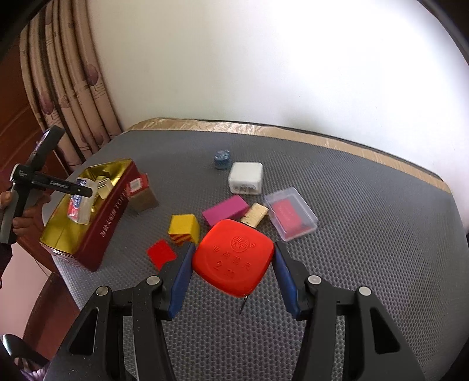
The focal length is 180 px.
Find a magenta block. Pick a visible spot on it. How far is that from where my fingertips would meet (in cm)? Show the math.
Where the fingertips would meet: pixel (234, 248), depth ≈ 12.9 cm
Magenta block: pixel (225, 209), depth ≈ 24.7 cm
Forward = object depth − fingertip depth = 24.7 − 12.9 = 11.8 cm
Right of the fingertips ≈ -1.1 cm
Down from the fingertips ≈ -2.1 cm
Straight-line distance = √(forward² + right² + down²) = √(11.8² + (-1.1)² + (-2.1)²) = 12.0 cm
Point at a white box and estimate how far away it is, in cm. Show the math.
Pixel: (246, 177)
Opposite edges: (228, 177), (262, 179)
Apparent size = √((262 − 228)² + (179 − 177)²) = 34 px
Actual size ≈ 5.3 cm
Distance from the camera = focal length × actual size ÷ apparent size = 180 × 5.3 ÷ 34 = 28.1 cm
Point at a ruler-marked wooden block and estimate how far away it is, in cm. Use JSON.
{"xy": [254, 215], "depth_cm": 22.9}
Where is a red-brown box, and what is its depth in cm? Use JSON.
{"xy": [140, 193], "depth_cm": 26.3}
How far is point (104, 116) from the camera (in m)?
0.727
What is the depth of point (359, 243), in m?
0.197
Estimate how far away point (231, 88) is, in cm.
45.1
